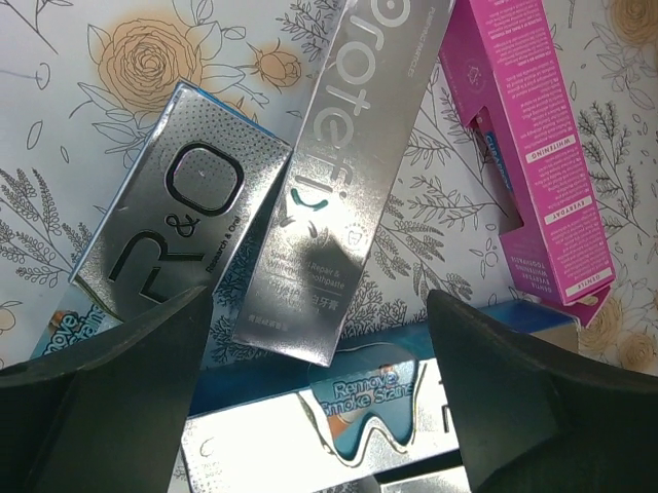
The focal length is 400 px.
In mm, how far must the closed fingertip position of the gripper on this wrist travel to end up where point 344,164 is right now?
52

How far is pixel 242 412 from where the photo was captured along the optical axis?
0.159m

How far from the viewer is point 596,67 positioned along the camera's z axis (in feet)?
0.735

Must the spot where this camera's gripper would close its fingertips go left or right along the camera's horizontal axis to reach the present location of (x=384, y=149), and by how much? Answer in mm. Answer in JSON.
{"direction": "right", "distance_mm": 26}

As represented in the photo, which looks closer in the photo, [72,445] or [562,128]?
[72,445]

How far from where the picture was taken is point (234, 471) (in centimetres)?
16.0

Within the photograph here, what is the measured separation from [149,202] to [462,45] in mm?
154

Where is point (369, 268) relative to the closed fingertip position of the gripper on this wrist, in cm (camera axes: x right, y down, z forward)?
(2.6, -0.9, 5.6)

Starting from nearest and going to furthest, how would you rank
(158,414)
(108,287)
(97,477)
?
(97,477) < (158,414) < (108,287)

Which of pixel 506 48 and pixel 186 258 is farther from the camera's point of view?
pixel 506 48

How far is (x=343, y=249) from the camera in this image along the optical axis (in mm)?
158

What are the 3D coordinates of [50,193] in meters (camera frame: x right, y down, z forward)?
(-0.116, -0.024, 0.171)

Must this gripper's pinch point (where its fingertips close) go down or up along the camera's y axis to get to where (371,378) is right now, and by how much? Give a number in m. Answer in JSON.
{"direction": "down", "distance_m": 0.037}

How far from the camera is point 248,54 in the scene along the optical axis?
183mm

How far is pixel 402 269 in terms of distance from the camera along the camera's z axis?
0.210 m

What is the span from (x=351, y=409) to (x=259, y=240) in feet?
0.278

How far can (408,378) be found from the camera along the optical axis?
175 mm

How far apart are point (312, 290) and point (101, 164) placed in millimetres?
108

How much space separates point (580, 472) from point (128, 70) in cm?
20.2

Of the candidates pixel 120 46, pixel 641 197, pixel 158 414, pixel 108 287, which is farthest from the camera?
pixel 641 197

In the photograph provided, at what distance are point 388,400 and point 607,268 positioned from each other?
4.91 inches

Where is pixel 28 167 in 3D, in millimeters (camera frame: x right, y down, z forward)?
(-124, -35, 169)

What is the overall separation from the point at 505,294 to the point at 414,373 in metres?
0.085

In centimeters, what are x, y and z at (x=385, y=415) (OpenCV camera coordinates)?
(2.8, 7.1, 17.3)

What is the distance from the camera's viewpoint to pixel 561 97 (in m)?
0.179

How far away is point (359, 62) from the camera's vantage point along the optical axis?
15.0cm
